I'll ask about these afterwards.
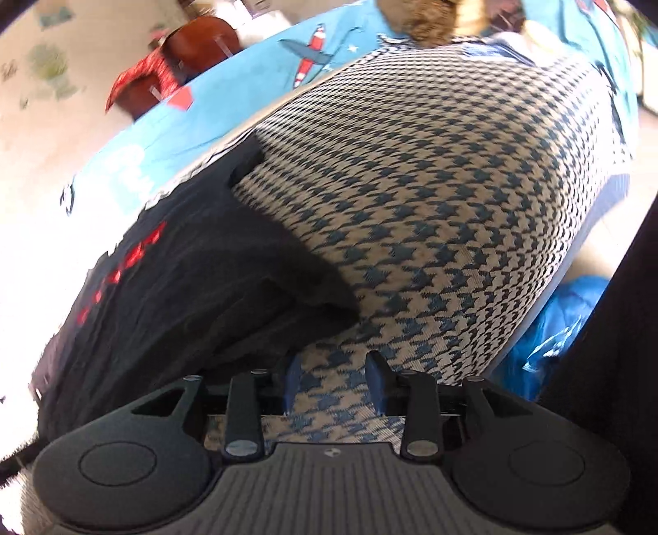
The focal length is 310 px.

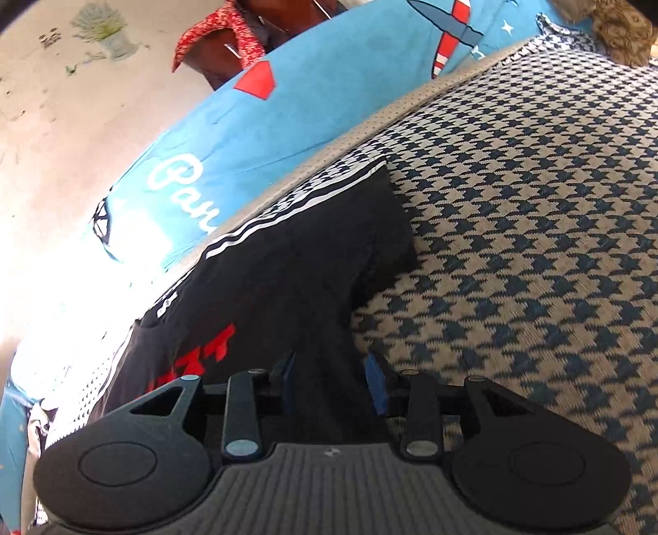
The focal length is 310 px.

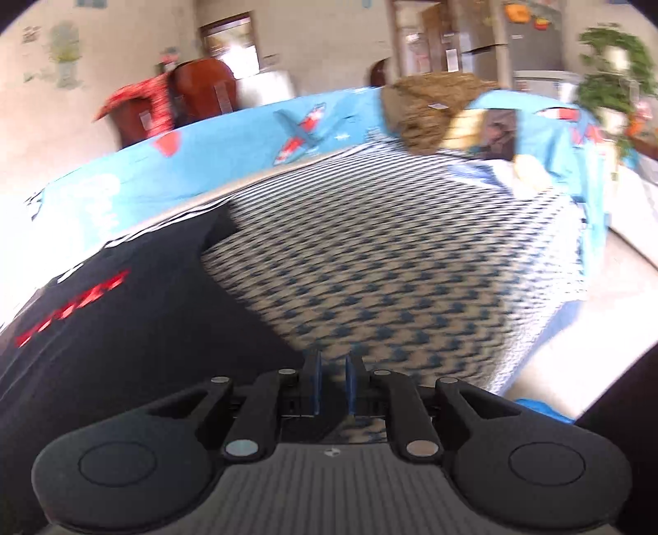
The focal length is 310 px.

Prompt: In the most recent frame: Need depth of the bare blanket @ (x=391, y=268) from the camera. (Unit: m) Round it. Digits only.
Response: 0.30

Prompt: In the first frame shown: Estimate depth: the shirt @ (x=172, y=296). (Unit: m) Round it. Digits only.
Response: 0.27

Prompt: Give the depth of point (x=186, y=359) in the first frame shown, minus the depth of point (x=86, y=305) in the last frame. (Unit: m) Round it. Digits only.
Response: -0.11

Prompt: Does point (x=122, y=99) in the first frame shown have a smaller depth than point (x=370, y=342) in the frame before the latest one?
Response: no

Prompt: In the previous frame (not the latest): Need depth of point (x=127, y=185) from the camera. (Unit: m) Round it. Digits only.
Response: 0.38

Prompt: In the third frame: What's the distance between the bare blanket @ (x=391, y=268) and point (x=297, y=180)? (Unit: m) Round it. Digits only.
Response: 0.35

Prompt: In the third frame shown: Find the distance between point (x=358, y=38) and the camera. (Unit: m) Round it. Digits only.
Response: 2.83

